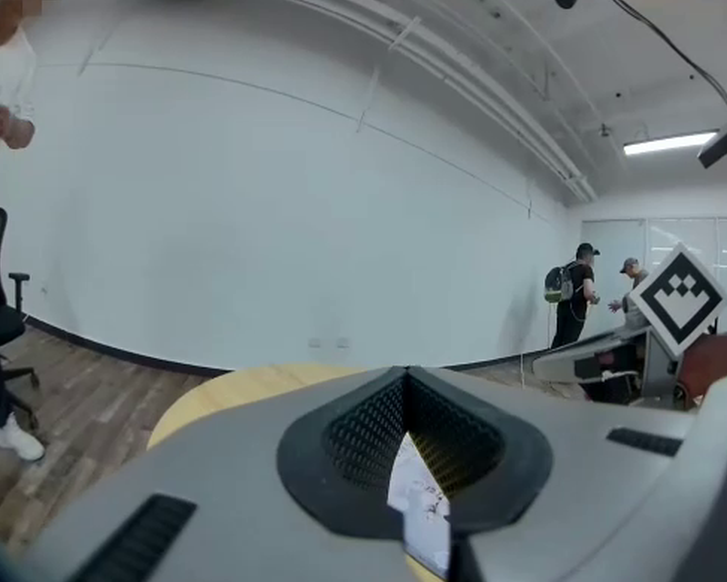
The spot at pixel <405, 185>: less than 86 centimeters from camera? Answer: no
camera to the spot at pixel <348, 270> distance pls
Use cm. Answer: 176.9 centimeters
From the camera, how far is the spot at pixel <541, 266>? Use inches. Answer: 106.5 inches
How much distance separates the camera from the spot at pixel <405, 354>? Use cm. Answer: 208.4 centimeters
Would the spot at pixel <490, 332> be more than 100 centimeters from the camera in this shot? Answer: yes
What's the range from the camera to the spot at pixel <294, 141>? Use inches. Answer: 57.3 inches
